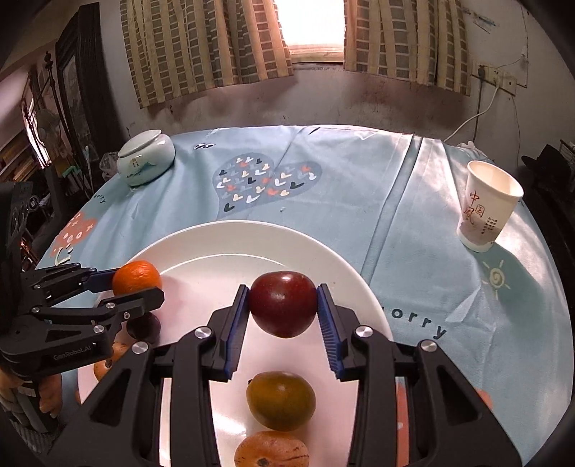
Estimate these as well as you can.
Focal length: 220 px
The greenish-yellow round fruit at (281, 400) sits 9.3 cm from the camera.
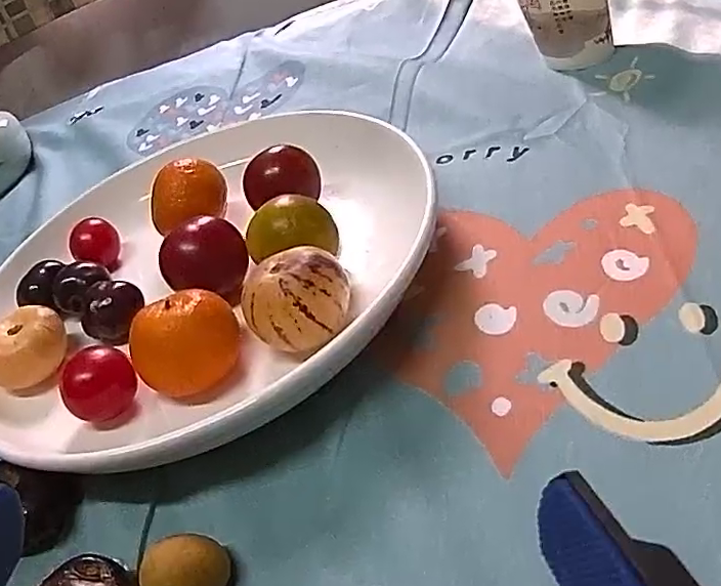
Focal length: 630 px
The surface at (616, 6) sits 42.3 cm from the camera.
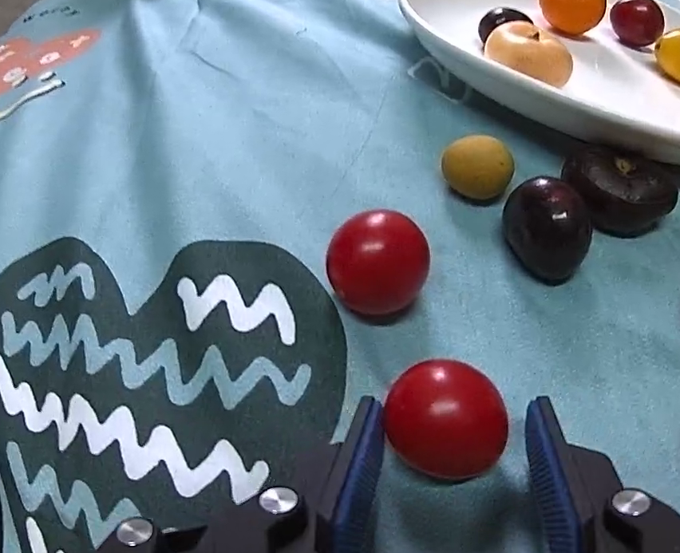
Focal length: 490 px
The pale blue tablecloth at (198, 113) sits 22.9 cm from the camera.
